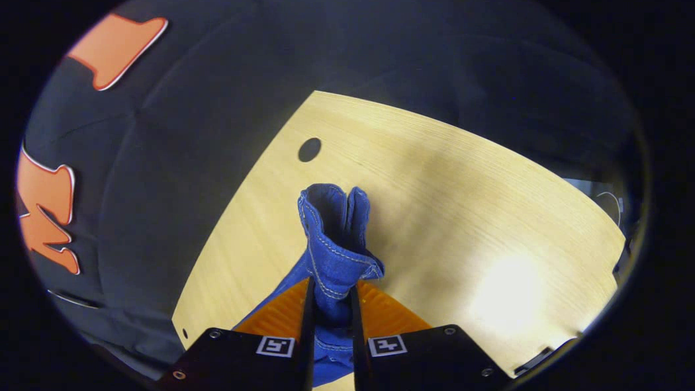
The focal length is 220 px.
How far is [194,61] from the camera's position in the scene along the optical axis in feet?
0.688

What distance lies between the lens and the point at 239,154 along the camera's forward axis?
16.38 inches

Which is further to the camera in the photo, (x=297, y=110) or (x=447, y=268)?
(x=297, y=110)

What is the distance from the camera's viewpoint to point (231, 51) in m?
0.248

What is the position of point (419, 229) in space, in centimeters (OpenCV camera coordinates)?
(8.1, 4.2, 22.2)

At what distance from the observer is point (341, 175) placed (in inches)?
12.15

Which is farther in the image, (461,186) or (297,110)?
(297,110)

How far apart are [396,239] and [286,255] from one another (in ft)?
0.576

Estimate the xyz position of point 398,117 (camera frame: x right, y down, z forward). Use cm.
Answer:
(7.9, -13.4, 29.5)

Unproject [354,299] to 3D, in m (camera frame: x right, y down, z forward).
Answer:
(0.006, 0.070, 0.112)

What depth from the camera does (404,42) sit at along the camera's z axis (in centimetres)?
36.0

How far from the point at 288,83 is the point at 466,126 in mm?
542

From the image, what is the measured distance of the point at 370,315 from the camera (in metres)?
0.094

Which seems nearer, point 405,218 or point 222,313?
point 405,218

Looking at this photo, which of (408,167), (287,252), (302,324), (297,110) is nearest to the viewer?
(302,324)

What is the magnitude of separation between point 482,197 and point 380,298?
16.7 centimetres

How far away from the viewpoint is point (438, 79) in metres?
0.454

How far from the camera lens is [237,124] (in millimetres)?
367

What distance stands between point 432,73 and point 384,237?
50.1 cm

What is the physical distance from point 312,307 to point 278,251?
236mm

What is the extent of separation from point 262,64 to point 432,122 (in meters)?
0.338

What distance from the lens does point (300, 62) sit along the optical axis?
0.369 m

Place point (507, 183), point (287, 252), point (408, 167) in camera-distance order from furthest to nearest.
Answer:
point (287, 252)
point (408, 167)
point (507, 183)
